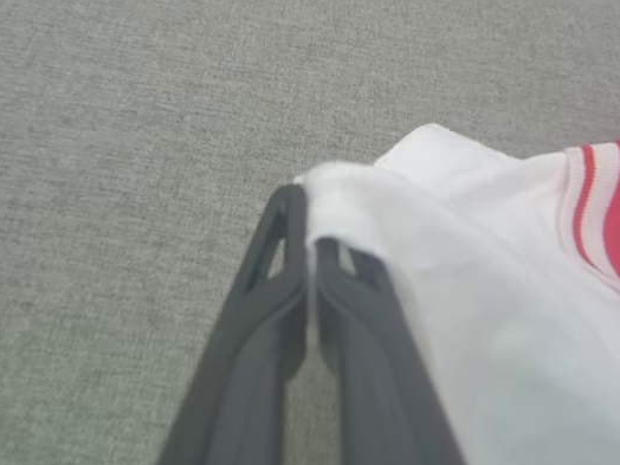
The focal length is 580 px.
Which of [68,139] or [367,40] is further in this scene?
[367,40]

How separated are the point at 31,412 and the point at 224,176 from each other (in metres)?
0.079

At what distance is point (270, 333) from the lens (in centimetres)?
7.7

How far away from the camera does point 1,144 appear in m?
0.174

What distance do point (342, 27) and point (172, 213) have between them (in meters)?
0.104

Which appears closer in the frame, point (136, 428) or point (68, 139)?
point (136, 428)

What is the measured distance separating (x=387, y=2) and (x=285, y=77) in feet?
0.217

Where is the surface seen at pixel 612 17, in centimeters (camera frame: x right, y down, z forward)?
(13.9, -9.9, 25.0)

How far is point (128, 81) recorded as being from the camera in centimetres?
19.2

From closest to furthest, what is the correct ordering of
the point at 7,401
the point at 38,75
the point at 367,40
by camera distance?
the point at 7,401 < the point at 38,75 < the point at 367,40

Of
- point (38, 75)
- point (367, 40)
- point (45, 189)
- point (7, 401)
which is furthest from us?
point (367, 40)

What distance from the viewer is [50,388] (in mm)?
146

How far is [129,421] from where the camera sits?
14.5cm

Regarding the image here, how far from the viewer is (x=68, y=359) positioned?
0.149m

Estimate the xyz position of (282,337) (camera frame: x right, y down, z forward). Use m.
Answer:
(-0.004, 0.014, 0.077)

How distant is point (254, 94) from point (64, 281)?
8.4 cm

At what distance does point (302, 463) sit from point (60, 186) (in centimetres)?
10.2

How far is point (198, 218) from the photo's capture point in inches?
6.67

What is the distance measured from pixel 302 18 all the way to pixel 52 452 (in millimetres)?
166

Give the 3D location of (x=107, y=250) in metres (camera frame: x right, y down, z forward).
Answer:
(-0.056, 0.005, 0.162)

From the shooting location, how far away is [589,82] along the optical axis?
221 millimetres

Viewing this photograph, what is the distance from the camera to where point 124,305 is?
0.512 feet

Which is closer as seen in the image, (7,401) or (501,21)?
(7,401)
